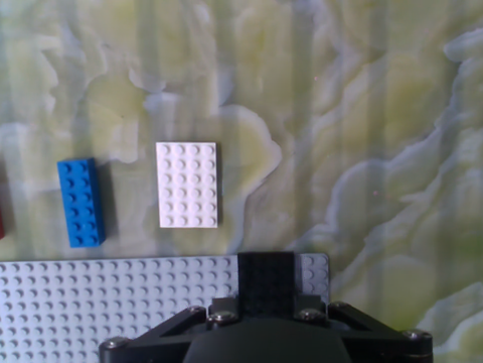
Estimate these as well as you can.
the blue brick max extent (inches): 1.9
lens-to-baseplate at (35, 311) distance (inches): 10.4
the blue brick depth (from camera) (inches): 9.4
